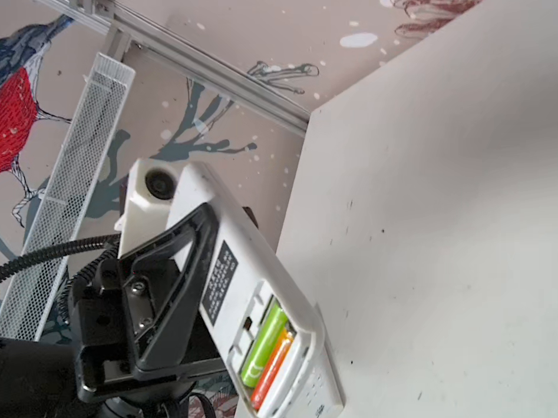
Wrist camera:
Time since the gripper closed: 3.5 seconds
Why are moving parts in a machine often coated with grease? Grease reduces friction and wear between the parts.
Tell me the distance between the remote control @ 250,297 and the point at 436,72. I'd say 422 millimeters.
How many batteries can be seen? Two batteries can be seen.
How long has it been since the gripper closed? It has been 3.5 seconds since the gripper closed.
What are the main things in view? Black gripper, white remote control, batteries, metal rail, patterned wall, white surface
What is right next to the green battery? An orange battery
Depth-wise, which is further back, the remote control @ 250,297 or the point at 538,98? That would be the point at 538,98.
